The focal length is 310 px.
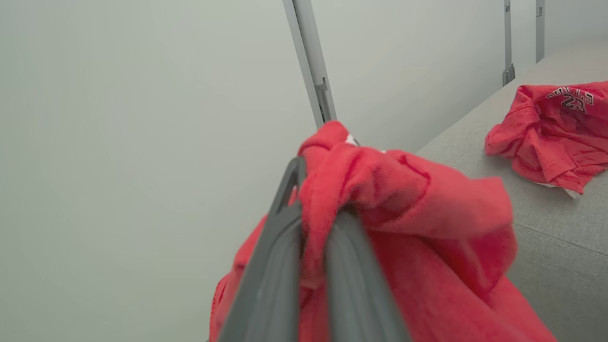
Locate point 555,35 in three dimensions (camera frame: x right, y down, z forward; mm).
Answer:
(1146, -613, 1264)

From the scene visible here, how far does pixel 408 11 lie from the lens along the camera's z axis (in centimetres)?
89.6

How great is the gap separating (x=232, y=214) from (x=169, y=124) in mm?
234

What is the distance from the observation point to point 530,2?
49.60 inches

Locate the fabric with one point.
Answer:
[420, 222]

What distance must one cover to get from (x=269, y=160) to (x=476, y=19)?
3.519 feet

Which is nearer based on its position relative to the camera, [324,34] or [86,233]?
[86,233]

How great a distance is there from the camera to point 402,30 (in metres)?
0.898

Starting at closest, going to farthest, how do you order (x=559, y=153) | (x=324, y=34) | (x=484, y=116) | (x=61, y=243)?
(x=559, y=153) < (x=61, y=243) < (x=484, y=116) < (x=324, y=34)

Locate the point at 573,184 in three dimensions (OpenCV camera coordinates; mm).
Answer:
(335, 18, 360)

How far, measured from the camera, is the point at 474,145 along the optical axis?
1.819 feet

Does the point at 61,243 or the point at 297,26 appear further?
the point at 297,26

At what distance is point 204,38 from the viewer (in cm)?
56.7

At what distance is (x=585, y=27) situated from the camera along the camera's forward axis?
3.695ft

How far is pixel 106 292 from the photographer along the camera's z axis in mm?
569

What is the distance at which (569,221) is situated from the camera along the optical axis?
36.5cm

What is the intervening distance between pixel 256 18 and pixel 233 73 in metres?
0.126

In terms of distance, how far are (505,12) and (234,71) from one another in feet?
4.540
